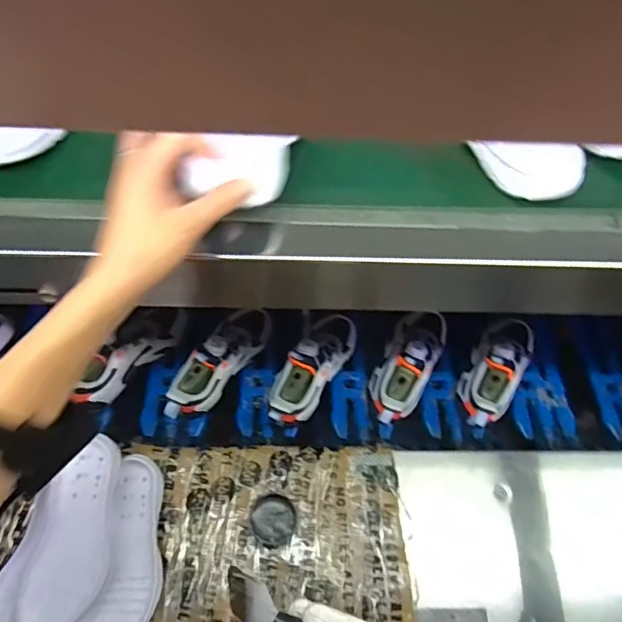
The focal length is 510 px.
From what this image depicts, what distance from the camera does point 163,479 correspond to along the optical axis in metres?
0.669

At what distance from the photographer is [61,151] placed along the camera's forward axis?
45.8 centimetres

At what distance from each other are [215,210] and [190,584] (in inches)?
19.05

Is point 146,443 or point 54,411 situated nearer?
point 54,411

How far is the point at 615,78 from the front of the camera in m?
0.557

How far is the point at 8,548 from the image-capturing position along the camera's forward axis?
0.631 metres

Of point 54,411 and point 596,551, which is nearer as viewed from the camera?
point 54,411

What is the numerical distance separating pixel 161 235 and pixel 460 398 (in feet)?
1.793

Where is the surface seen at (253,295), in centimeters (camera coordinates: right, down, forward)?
(-9.1, -2.4, 80.4)

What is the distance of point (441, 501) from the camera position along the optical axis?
1.245 metres

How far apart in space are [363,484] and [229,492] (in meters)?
0.176

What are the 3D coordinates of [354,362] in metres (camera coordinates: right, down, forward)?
(0.068, 0.080, 0.800)

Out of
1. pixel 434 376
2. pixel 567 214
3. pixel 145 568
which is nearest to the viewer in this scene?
pixel 567 214

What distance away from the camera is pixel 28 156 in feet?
1.435

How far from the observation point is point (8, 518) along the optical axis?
0.642m

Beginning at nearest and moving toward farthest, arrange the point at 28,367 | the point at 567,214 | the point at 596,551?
1. the point at 28,367
2. the point at 567,214
3. the point at 596,551

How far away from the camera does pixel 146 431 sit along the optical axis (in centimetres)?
73.5

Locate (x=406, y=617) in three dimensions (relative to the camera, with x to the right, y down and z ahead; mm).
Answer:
(113, 361, 604)

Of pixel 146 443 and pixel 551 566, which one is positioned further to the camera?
pixel 551 566

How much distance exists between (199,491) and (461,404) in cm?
39.1

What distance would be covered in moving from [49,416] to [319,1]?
1.634 ft

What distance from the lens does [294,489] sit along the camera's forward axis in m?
0.675

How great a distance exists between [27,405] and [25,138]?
23.6 cm
